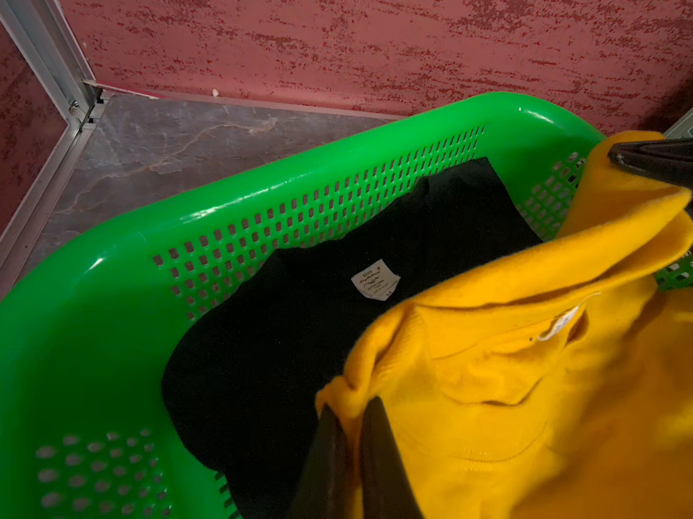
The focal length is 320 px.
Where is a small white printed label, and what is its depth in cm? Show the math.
Position in the image: (376, 281)
Endpoints: (364, 269), (390, 295)
Span in the image = √((390 - 364)² + (295 - 269)²) = 37 px
True span ≈ 2.7 cm
Depth = focal length · true span / span in the image = 320 · 2.7 / 37 = 23.4 cm
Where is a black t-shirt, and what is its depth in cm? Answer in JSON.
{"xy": [250, 366], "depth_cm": 18.4}
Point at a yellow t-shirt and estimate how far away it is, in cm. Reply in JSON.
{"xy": [578, 394], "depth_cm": 19.0}
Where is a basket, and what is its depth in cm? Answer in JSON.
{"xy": [58, 441], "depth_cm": 11.6}
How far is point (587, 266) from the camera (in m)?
0.136
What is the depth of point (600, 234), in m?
0.129
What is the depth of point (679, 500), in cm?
15.3
